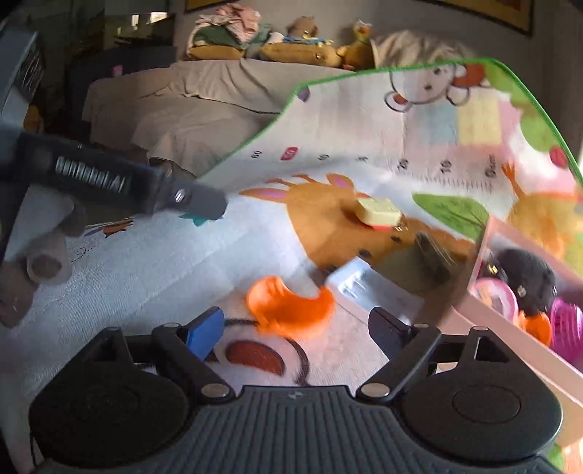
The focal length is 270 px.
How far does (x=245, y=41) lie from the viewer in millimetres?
1247

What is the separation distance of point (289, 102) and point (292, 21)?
98.6 cm

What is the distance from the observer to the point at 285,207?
31.3cm

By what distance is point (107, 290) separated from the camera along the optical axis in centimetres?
18.4

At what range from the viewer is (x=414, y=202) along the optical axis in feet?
1.371

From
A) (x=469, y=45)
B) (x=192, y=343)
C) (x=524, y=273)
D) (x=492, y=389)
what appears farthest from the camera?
(x=469, y=45)

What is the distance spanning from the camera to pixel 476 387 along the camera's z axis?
48 mm

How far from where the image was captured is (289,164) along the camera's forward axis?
668 millimetres

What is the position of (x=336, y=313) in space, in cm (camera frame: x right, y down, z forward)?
(3.4, 5.4, 21.3)

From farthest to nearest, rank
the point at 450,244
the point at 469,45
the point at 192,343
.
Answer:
the point at 469,45 → the point at 450,244 → the point at 192,343

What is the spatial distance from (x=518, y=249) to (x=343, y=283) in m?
0.199

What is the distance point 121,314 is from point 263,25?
1765 millimetres

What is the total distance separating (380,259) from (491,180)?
1.121 ft

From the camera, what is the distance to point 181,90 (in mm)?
1620

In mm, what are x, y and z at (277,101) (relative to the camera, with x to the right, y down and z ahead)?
(-86, -750, 1274)

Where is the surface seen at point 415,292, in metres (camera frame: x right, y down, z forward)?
(0.116, 0.045, 0.241)

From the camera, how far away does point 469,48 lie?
662 mm

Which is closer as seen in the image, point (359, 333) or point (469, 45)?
point (359, 333)

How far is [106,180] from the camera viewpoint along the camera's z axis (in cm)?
8.4

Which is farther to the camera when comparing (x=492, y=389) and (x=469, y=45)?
(x=469, y=45)

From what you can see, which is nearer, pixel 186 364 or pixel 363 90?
pixel 186 364

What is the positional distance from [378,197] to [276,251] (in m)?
0.217

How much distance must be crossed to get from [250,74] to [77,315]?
1.556 m
